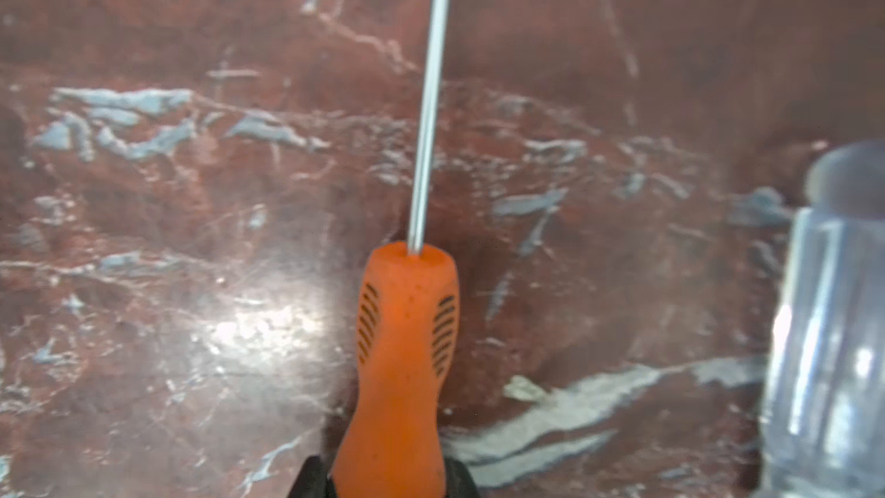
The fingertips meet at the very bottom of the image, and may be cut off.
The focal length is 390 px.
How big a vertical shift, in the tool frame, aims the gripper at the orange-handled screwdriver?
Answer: 0.9 inches up.
